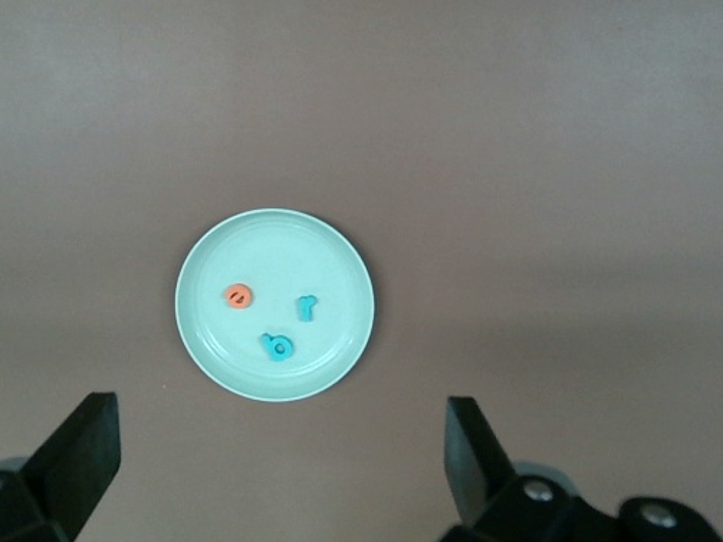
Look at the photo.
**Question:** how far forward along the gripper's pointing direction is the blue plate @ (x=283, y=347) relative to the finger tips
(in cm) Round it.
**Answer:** 40 cm in the pointing direction.

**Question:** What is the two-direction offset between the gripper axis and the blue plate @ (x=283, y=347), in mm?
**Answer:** You'd move 27 mm left and 131 mm down.

